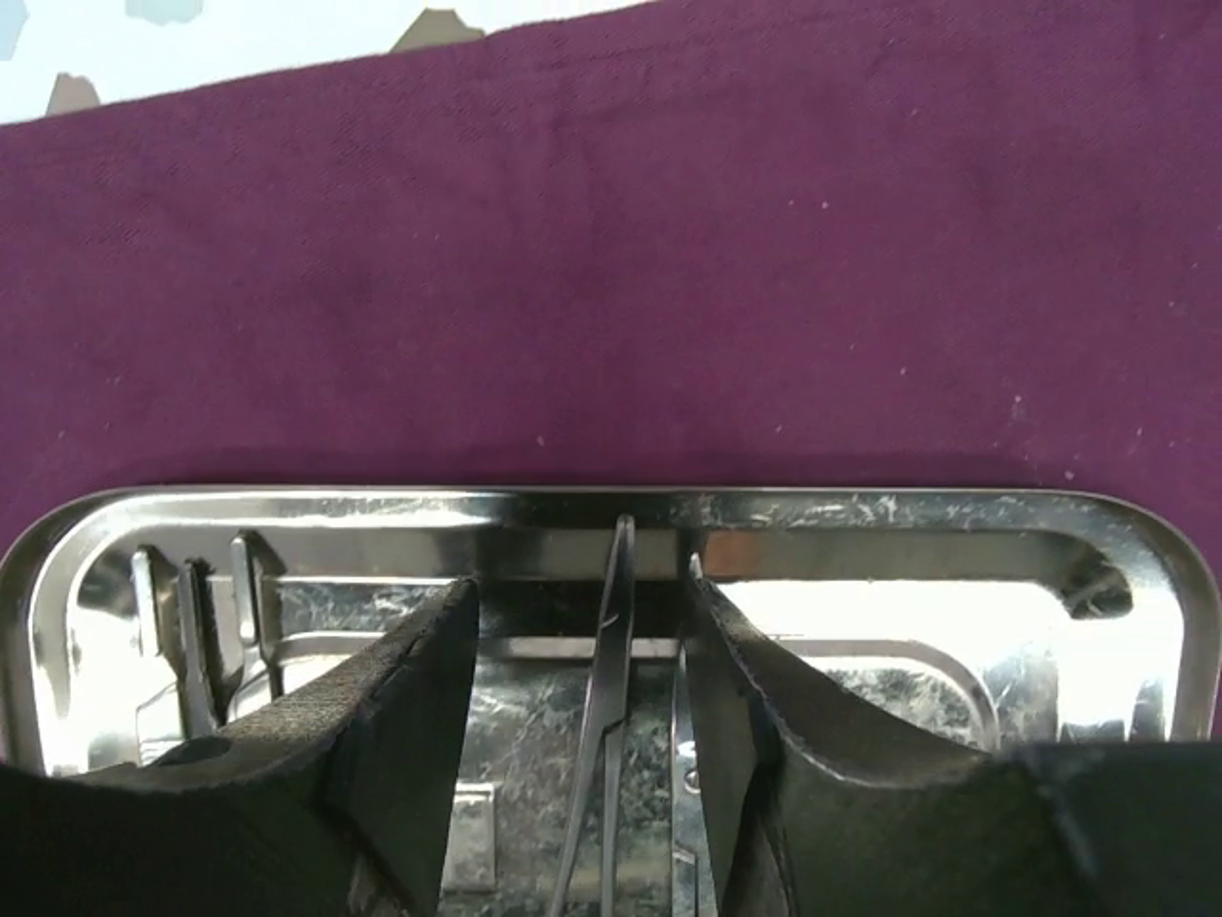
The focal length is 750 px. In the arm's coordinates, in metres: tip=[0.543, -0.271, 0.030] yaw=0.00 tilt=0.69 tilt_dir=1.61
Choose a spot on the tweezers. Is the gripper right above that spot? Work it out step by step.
Tweezers: at (604, 715)
Spot straight below the gripper: (584, 578)
Error right in the image ~ 0.004 m
Error up in the image ~ -0.030 m
Image right, in the arm's axes = (cos(yaw), sin(yaw)) = (cos(0.00), sin(0.00)) = (1.000, 0.000)
Image up, in the arm's axes = (-sin(yaw), cos(yaw)) = (0.000, 1.000)
Move = error right * image right + error up * image up = 0.004 * (1.000, 0.000) + (-0.030) * (0.000, 1.000) = (0.004, -0.030) m
Goal = tip + move = (0.543, -0.271) + (0.004, -0.030) = (0.547, -0.301) m
Distance to move = sqrt(0.004**2 + (-0.030)**2) = 0.030 m
Lined up (within 0.02 m)? 0.030 >= 0.02, so no
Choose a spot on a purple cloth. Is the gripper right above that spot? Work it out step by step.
Purple cloth: at (707, 239)
Spot straight below the gripper: (584, 578)
Error right in the image ~ 0.024 m
Error up in the image ~ 0.068 m
Image right, in the arm's axes = (cos(yaw), sin(yaw)) = (cos(0.00), sin(0.00)) = (1.000, 0.000)
Image up, in the arm's axes = (-sin(yaw), cos(yaw)) = (0.000, 1.000)
Move = error right * image right + error up * image up = 0.024 * (1.000, 0.000) + 0.068 * (0.000, 1.000) = (0.024, 0.068) m
Goal = tip + move = (0.543, -0.271) + (0.024, 0.068) = (0.567, -0.203) m
Distance to move = sqrt(0.024**2 + 0.068**2) = 0.072 m
Lined up (within 0.02 m)? 0.072 >= 0.02, so no
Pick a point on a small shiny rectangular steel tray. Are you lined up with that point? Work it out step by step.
Small shiny rectangular steel tray: at (1007, 619)
Spot straight below the gripper: (584, 578)
Error right in the image ~ 0.089 m
Error up in the image ~ -0.008 m
Image right, in the arm's axes = (cos(yaw), sin(yaw)) = (cos(0.00), sin(0.00)) = (1.000, 0.000)
Image up, in the arm's axes = (-sin(yaw), cos(yaw)) = (0.000, 1.000)
Move = error right * image right + error up * image up = 0.089 * (1.000, 0.000) + (-0.008) * (0.000, 1.000) = (0.089, -0.008) m
Goal = tip + move = (0.543, -0.271) + (0.089, -0.008) = (0.632, -0.279) m
Distance to move = sqrt(0.089**2 + (-0.008)**2) = 0.089 m
Lined up (within 0.02 m)? 0.089 >= 0.02, so no
